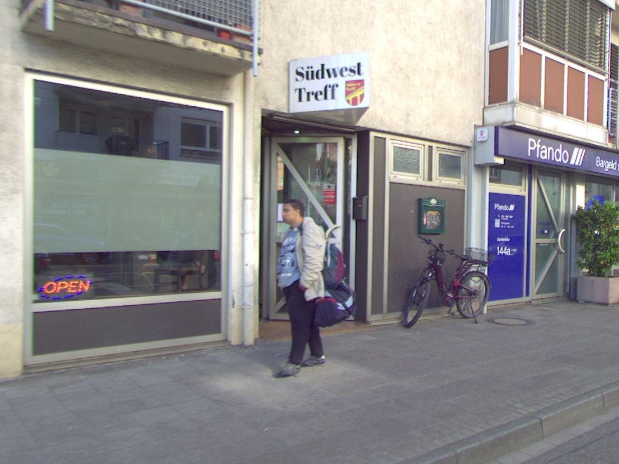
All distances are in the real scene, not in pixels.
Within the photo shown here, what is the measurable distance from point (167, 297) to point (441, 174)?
4.42m

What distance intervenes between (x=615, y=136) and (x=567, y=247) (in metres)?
2.30

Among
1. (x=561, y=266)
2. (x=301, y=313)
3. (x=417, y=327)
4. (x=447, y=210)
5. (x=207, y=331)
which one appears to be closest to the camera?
(x=301, y=313)

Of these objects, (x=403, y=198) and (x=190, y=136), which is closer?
(x=403, y=198)

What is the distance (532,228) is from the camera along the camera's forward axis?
9809 mm

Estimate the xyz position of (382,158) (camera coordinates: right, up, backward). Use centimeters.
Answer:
(102, 97, -773)

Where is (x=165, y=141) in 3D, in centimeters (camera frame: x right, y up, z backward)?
(-196, 121, -824)

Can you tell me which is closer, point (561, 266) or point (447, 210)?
point (447, 210)

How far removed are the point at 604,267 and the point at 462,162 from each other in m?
3.78

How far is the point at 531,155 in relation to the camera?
28.9 feet

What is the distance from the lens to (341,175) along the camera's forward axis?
761cm

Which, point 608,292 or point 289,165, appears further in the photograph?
point 608,292

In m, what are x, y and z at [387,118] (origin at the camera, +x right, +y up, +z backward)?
(1.07, 1.49, -7.65)

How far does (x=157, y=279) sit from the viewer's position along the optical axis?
6702mm

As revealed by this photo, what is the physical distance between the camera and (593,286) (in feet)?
33.1

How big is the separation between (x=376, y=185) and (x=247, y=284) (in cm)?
234

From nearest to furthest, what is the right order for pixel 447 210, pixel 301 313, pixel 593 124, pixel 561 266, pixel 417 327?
pixel 301 313 < pixel 417 327 < pixel 447 210 < pixel 593 124 < pixel 561 266

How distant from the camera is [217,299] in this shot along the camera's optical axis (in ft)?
21.0

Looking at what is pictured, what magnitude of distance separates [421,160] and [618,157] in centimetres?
510

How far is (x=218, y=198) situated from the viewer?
642cm

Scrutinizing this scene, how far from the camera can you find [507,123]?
847cm

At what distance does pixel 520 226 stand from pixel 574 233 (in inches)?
71.6

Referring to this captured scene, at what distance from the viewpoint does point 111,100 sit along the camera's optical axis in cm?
648
